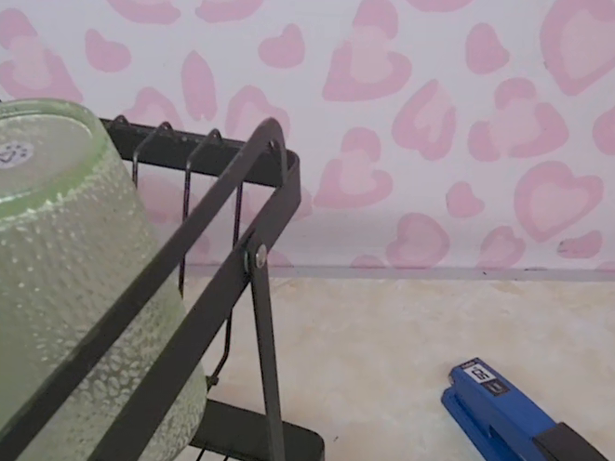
> The point at (113, 388) is how far from the camera (cm)? Answer in a sentence.
I'd say 16.7 centimeters.
> The point at (320, 232) is how far from the camera (cm)? Answer in a sentence.
I'd say 60.1 centimeters.
> The point at (94, 161) is how far from the camera (cm)? Answer in a sentence.
I'd say 16.1 centimeters.
